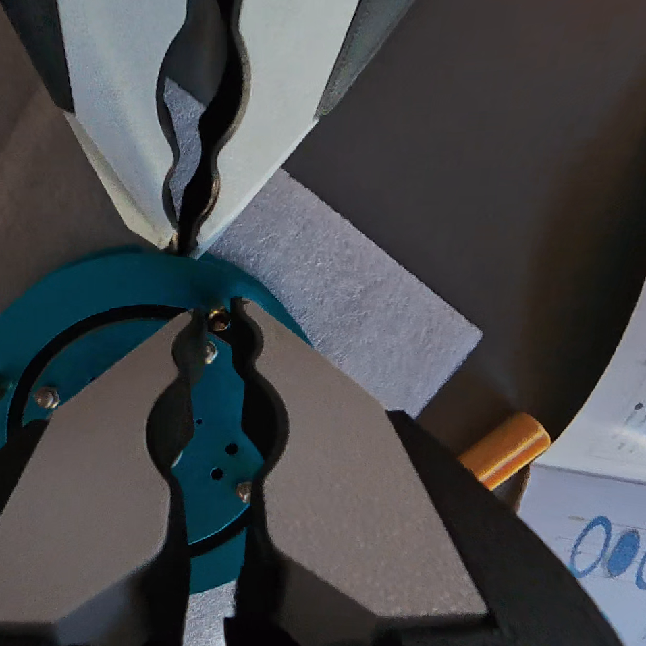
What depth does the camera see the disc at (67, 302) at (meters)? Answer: The camera is 0.151 m from the disc at (67, 302).
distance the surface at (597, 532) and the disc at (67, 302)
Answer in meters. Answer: That's roughly 0.242 m.
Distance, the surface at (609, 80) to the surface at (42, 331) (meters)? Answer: roughly 0.207 m
